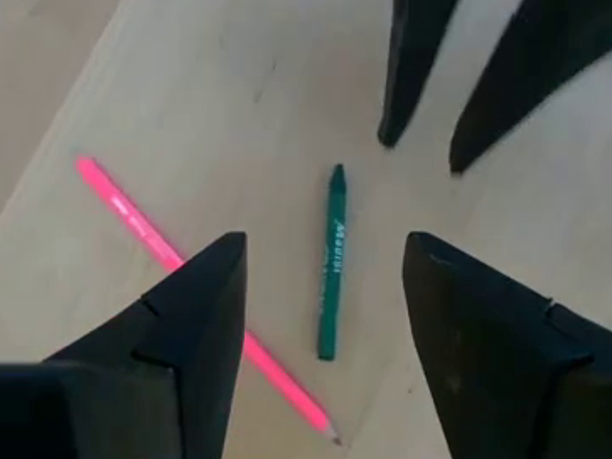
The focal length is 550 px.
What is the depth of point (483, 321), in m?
0.072
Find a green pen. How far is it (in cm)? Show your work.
Location: (331, 262)
Endpoints: (326, 360), (340, 163)
Apparent span = sqrt((340 - 326)**2 + (360 - 163)**2) = 197 px
Physical span ~ 8.9 cm
Distance = focal length * physical span / apparent span = 550 * 8.9 / 197 = 24.8 cm
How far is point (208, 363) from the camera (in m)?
0.076
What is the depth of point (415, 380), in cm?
25.4
